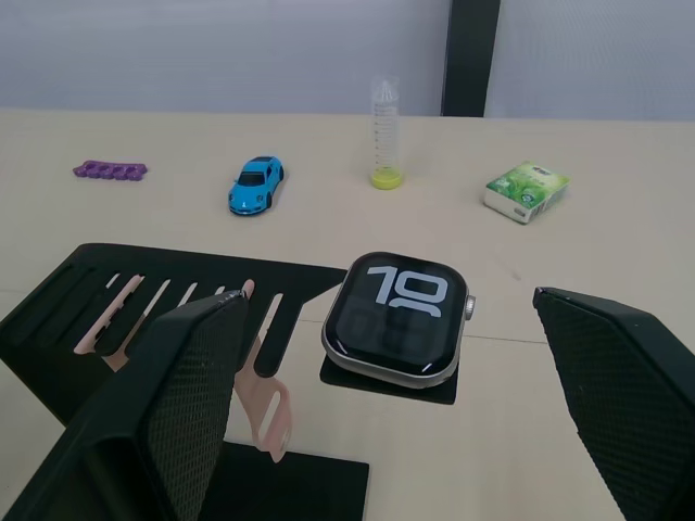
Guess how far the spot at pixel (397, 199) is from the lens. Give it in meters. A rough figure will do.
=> 0.49
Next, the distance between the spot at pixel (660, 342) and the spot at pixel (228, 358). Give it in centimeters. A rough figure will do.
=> 8
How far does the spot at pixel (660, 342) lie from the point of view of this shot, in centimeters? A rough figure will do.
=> 7
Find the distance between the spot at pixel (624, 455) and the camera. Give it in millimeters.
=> 72
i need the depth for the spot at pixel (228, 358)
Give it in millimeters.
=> 91
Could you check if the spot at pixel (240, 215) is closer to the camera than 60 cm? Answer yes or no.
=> Yes.
